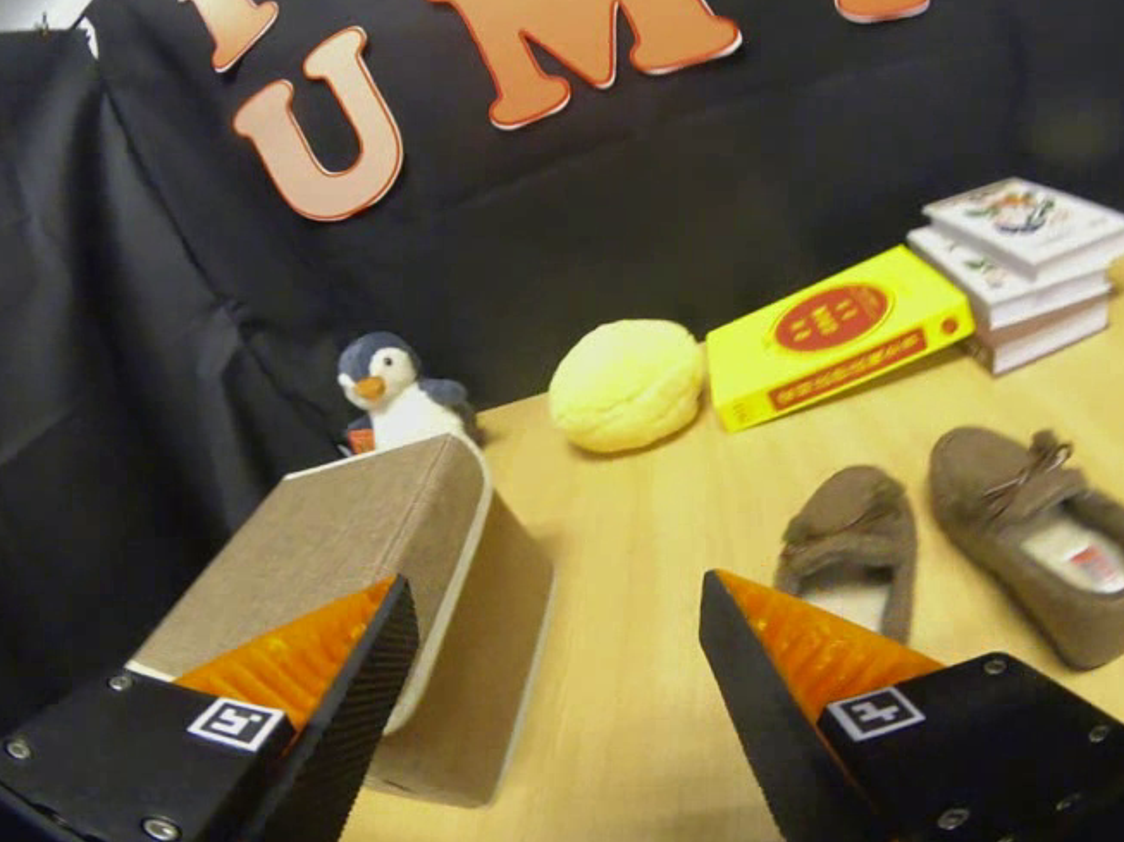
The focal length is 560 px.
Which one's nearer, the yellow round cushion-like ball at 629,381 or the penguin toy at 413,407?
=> the yellow round cushion-like ball
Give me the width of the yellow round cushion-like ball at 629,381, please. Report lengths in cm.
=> 15.1 cm
